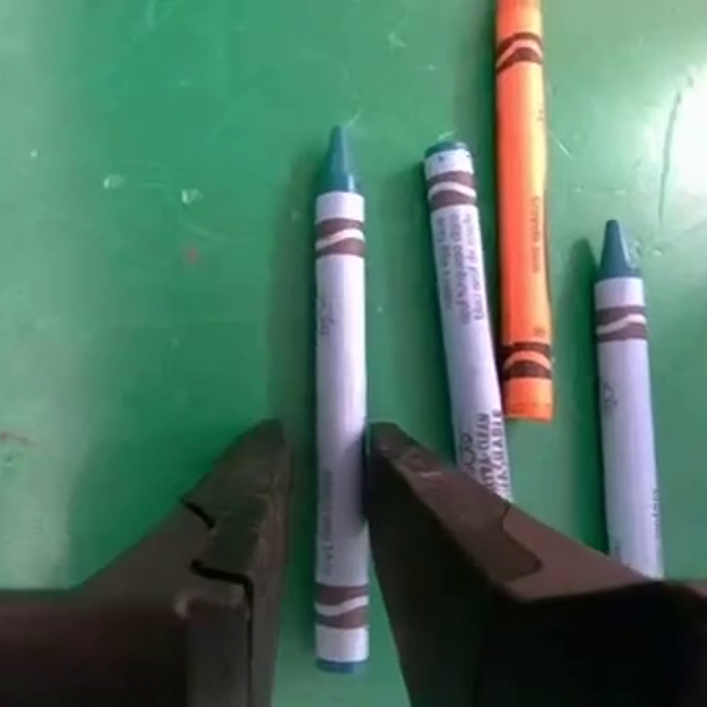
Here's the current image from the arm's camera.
Assuming grippers parked at each side edge of the image and the closer one picks things up, will the right gripper pick up the orange crayon at (x=519, y=356)?
[A] yes
[B] no
Answer: A
If you faced the camera, which of your ears, left or right, would be nearer to the orange crayon at (x=519, y=356)?
[A] left
[B] right
Answer: A
If the blue crayon at (x=631, y=507) were slid right in the camera's view with the gripper held still, would the two get closer?
[A] yes
[B] no
Answer: B
If you rotated this photo by 180 degrees, would the orange crayon at (x=519, y=356) be the lower of the two, compared with the blue crayon at (x=631, y=507)?
[A] yes
[B] no
Answer: A
